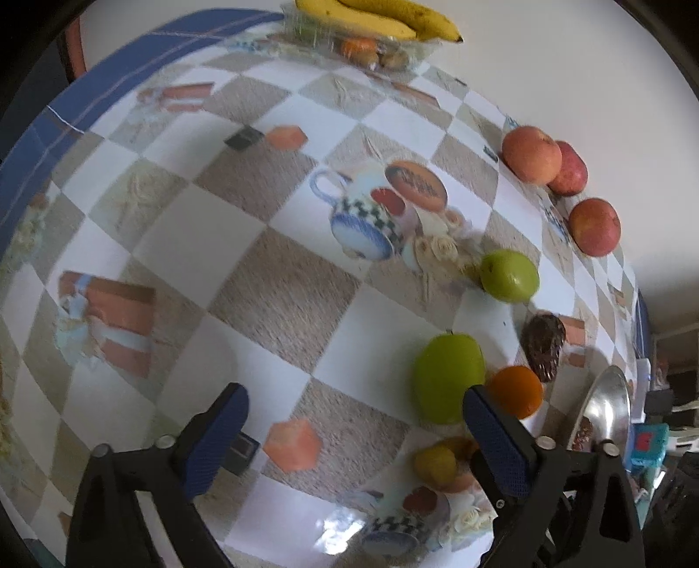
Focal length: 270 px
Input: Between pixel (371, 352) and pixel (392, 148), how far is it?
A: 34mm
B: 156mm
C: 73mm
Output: B
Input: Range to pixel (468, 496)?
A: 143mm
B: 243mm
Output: A
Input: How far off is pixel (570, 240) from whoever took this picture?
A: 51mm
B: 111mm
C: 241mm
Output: C
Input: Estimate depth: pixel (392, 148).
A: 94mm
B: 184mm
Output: B
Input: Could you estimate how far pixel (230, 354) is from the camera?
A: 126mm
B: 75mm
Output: A
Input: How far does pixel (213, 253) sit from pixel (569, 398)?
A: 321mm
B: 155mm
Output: A
